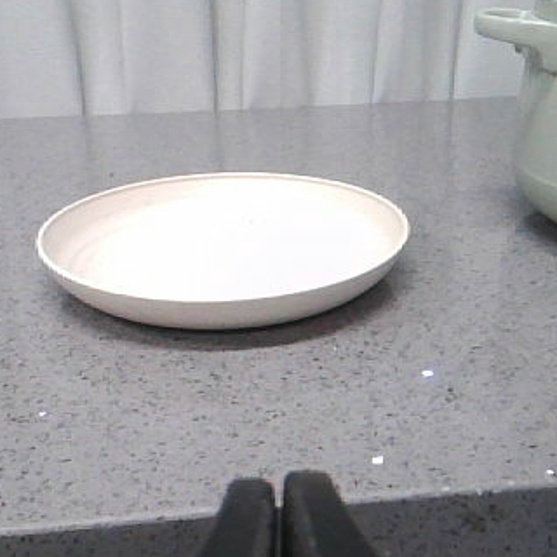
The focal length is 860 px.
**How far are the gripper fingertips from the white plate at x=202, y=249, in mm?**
374 millimetres

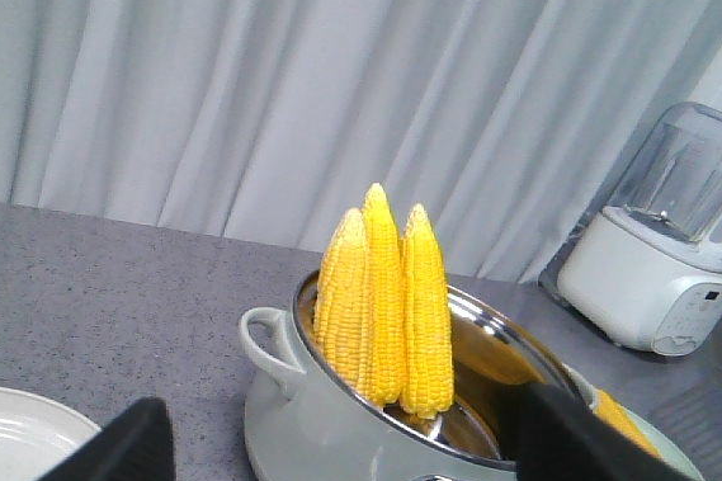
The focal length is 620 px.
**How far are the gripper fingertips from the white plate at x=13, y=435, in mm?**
374 millimetres

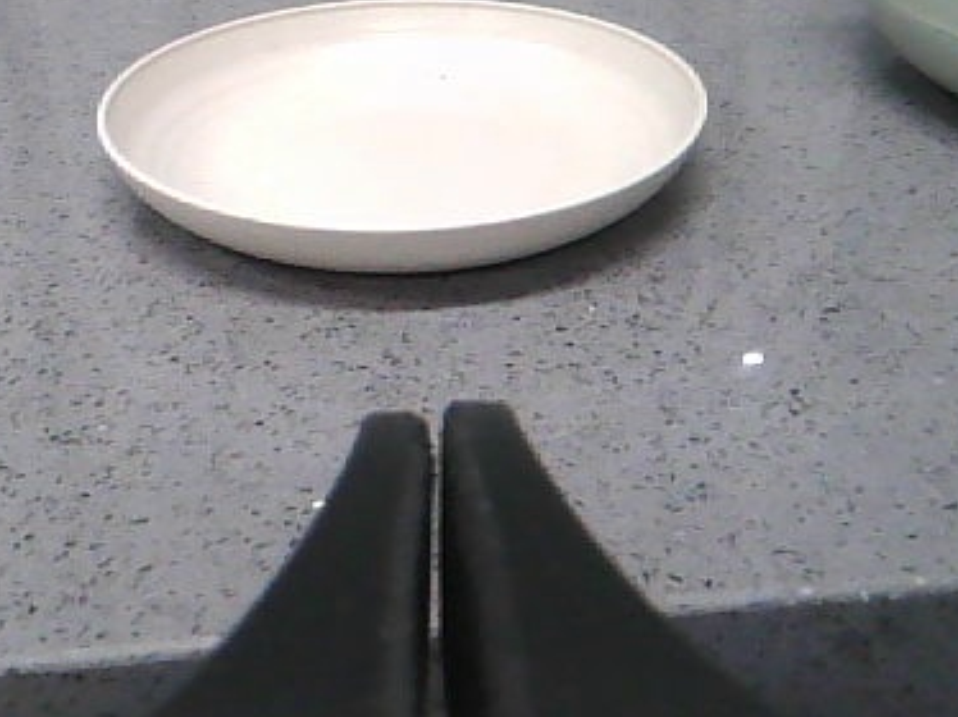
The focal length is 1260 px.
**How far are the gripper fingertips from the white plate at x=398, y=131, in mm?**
322 millimetres

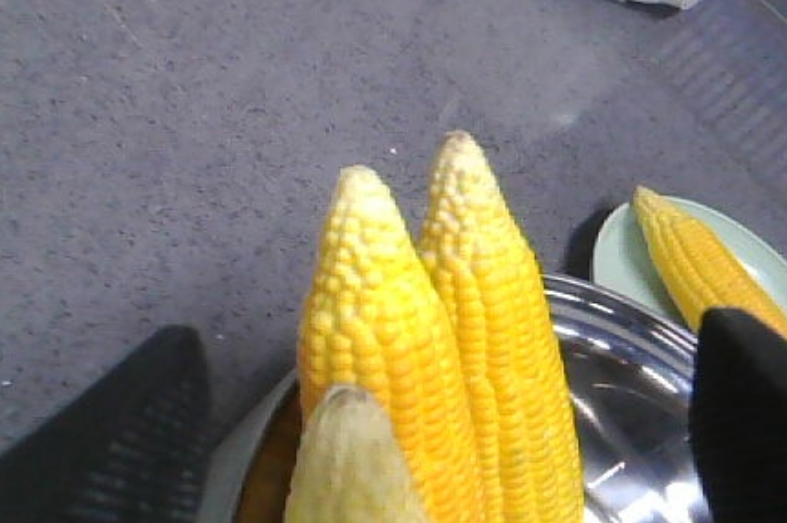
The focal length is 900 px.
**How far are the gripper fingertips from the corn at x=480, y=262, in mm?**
143 millimetres

